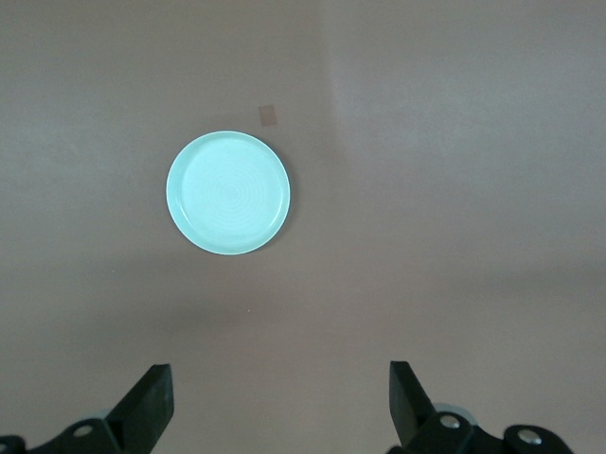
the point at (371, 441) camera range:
63.4 centimeters
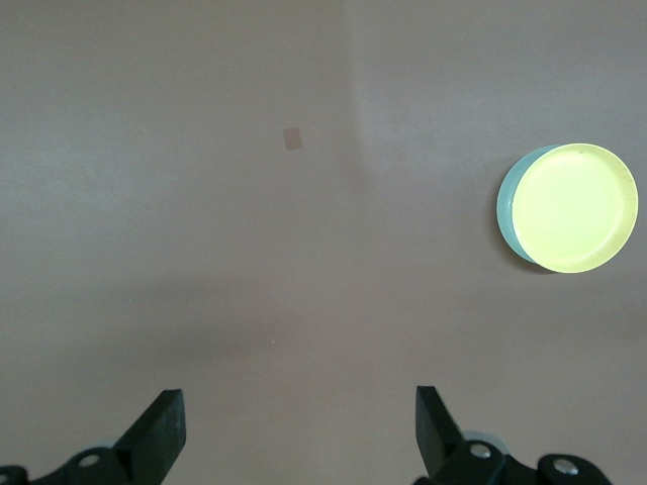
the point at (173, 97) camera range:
55.2 centimeters
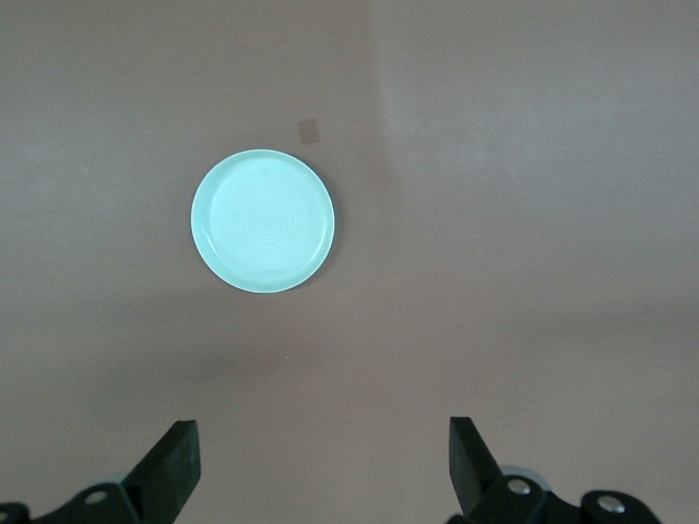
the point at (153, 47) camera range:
52.4 centimeters
